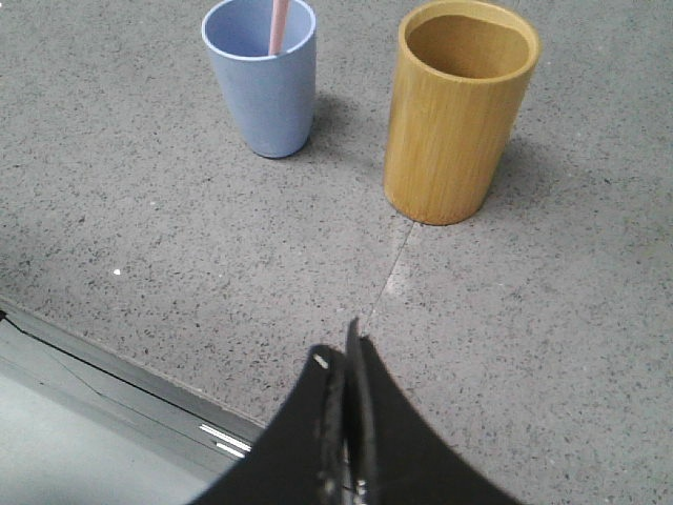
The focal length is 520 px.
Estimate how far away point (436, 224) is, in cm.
38.6
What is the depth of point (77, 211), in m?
0.403
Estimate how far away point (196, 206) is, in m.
0.403
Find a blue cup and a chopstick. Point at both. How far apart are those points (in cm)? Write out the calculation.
Blue cup: pixel (262, 73), depth ≈ 34.1 cm
Chopstick: pixel (280, 25), depth ≈ 31.7 cm
Offset in the image plane ≈ 2.5 cm
Depth offset = 34.1 - 31.7 = 2.4 cm
Distance = sqrt(offset in the image plane^2 + depth offset^2) = sqrt(2.5^2 + 2.4^2) = 3.5 cm
